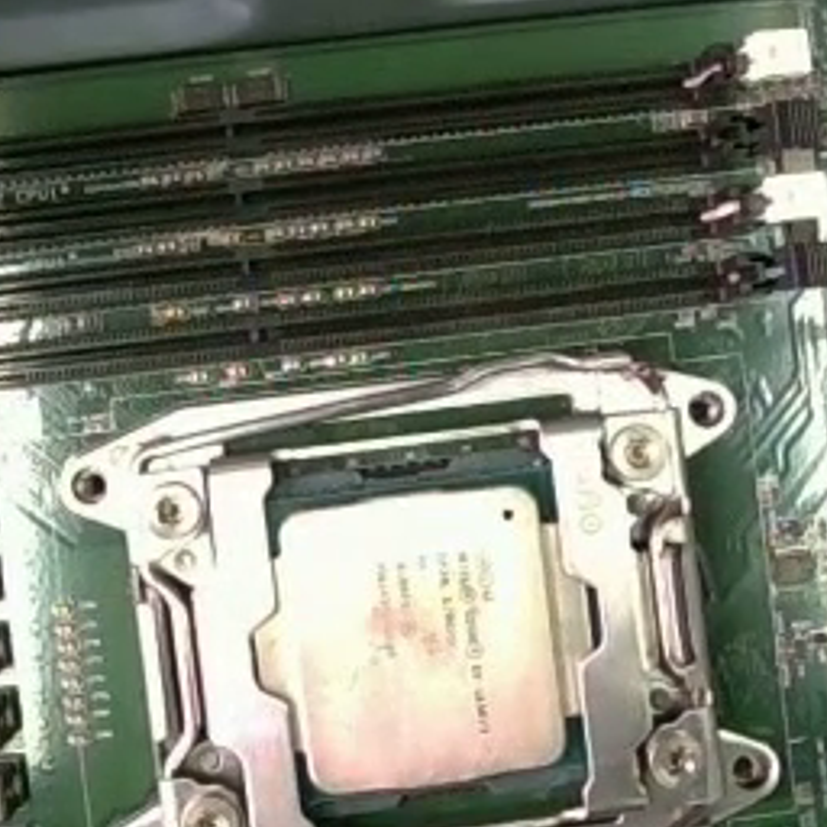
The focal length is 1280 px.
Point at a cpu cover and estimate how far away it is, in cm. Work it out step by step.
Pixel: (234, 660)
Edge pixels: (147, 672), (701, 598)
Size in the image = sqrt((701 - 147)^2 + (672 - 598)^2) = 559 px
Real size ≈ 8.3 cm
Distance = focal length * real size / size in the image = 1280 * 8.3 / 559 = 19.0 cm
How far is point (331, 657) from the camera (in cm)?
18.6
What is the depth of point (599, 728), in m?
0.187
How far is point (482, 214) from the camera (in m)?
0.195
